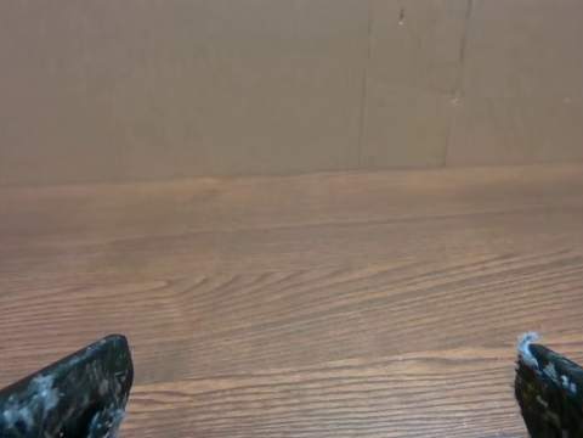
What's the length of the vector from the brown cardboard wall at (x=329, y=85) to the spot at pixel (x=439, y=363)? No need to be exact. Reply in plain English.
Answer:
It's about 419 millimetres.
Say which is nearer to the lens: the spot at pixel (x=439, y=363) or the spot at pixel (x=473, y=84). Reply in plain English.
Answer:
Pretty sure it's the spot at pixel (x=439, y=363).
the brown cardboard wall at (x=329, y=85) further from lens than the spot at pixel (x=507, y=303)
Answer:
Yes
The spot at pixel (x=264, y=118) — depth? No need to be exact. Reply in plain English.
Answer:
It's about 592 millimetres away.
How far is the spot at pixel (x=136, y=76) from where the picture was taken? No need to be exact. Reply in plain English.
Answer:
557 millimetres from the camera.
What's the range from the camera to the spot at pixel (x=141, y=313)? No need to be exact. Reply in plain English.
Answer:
Roughly 364 millimetres.
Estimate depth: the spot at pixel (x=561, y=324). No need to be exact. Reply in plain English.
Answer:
It's 323 millimetres away.
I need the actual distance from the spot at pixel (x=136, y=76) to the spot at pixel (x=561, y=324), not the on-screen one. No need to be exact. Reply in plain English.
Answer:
Close to 580 millimetres.
